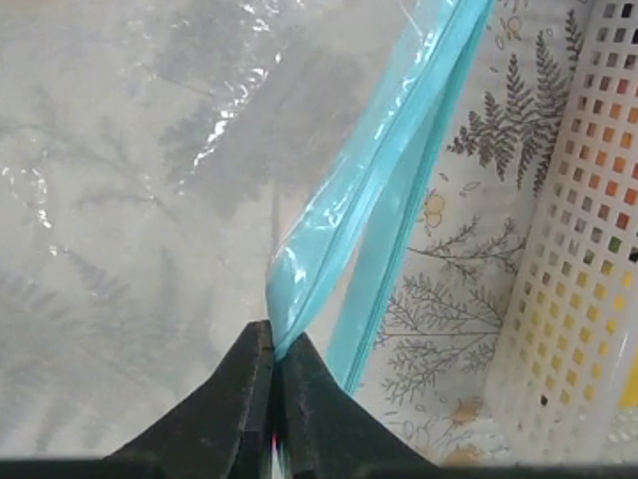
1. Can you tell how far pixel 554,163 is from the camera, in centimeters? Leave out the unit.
35.5
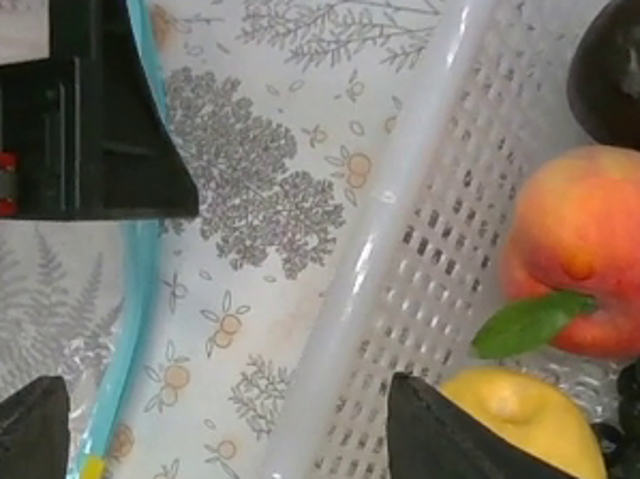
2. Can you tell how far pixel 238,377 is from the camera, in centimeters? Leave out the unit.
38.9
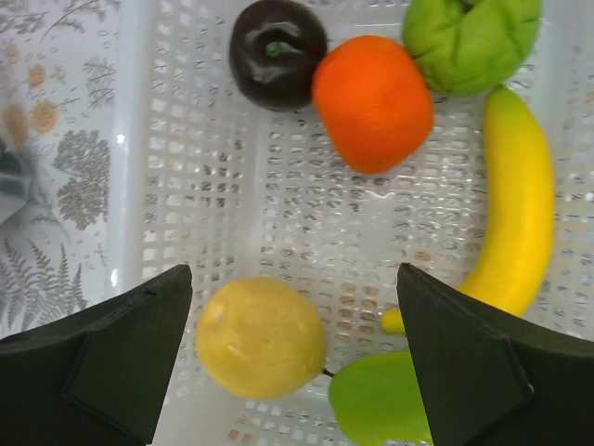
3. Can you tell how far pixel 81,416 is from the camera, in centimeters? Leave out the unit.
7.4
